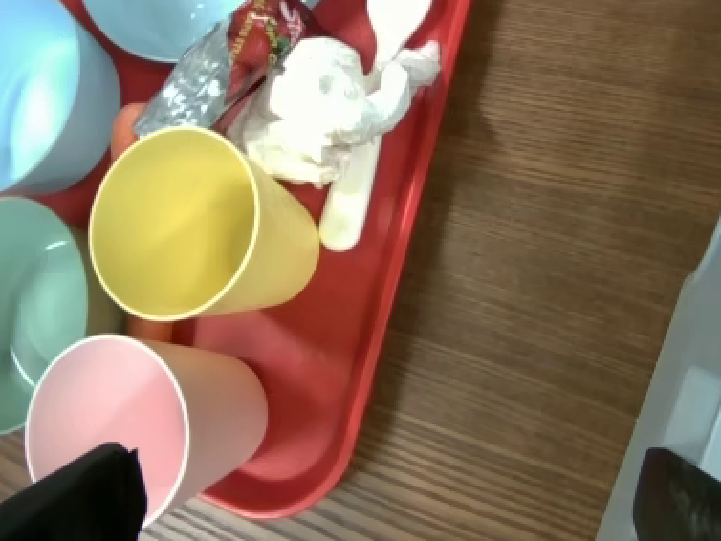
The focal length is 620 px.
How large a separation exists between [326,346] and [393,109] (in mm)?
117

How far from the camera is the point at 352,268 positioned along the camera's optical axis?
0.298 meters

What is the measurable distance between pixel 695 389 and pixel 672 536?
0.118 m

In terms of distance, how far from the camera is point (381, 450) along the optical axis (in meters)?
0.288

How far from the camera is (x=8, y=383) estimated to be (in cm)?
35.4

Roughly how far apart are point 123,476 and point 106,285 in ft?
0.514

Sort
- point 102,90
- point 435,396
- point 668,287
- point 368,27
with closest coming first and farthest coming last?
point 668,287, point 435,396, point 368,27, point 102,90

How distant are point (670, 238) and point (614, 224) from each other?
0.023m

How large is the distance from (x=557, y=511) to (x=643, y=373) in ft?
0.222

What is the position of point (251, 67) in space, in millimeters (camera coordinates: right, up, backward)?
(-48, 90, -274)

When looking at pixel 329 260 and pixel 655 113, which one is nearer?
pixel 655 113

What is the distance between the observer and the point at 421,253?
0.952 ft

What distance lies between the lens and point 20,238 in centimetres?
36.0

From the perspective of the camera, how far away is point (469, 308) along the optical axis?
28.0 cm

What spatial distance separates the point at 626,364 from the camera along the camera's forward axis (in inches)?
10.02

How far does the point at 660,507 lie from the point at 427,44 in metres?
0.242

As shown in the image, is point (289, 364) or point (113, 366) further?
point (289, 364)

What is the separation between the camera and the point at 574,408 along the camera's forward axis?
26.0 centimetres

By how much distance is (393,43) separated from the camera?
296mm

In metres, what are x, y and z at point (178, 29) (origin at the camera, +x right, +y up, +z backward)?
(-0.102, 0.136, -0.347)

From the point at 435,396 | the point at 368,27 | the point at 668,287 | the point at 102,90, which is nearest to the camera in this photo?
the point at 668,287

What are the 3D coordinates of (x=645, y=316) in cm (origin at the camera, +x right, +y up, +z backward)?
(11.9, -1.9, -25.4)
